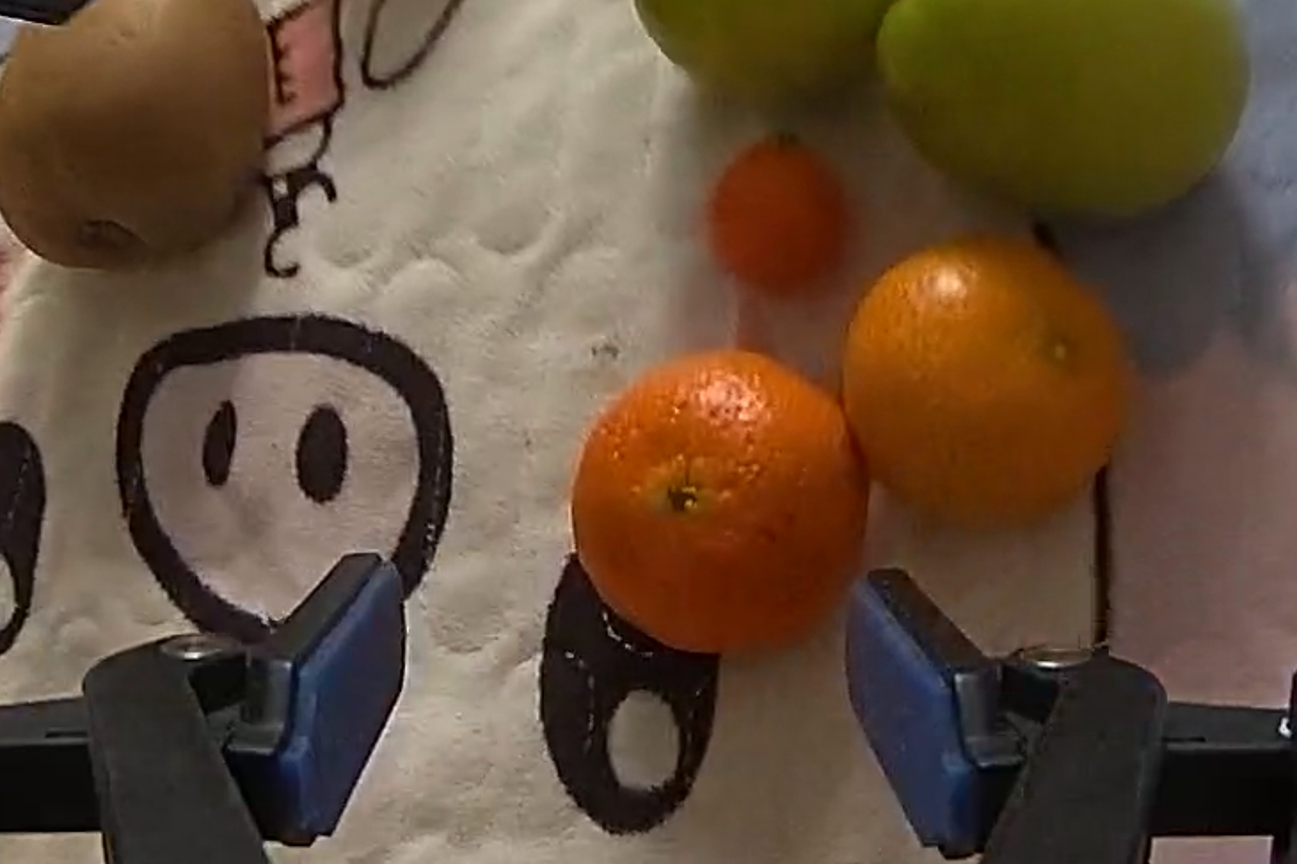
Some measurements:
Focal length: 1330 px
Someone directly in front of the camera, looking back at it, wants to face the kiwi. Should they turn left or right?
a: right b: left
a
Would cropping away the right half of the photo leave the kiwi in it?
a: no b: yes
b
